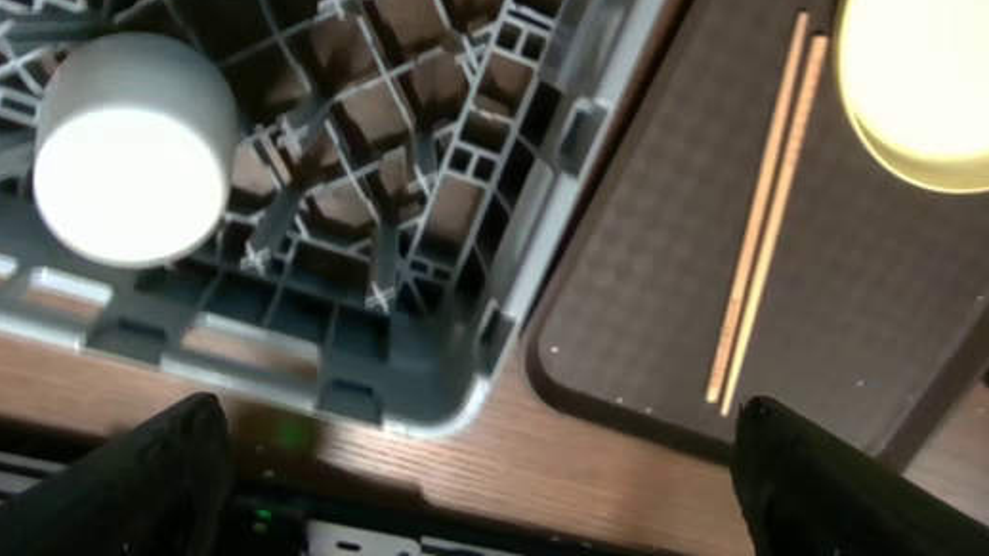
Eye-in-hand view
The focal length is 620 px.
Query: Report the distance the white cup @ (136, 117) lies ahead of the fingertips along the gripper's heading.
Result: Roughly 0.116 meters ahead of the tips.
Query: Report the distance the brown tray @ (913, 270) lies ahead of the fingertips along the gripper's heading.
Result: Roughly 0.266 meters ahead of the tips.
Query: Give the vertical distance between the gripper's pointing direction and the white cup @ (136, 117) in the hand-mounted camera view.
Result: 0.014 meters up relative to the gripper axis.
Query: sideways offset the brown tray vs gripper
Result: Close to 0.280 meters to the right.
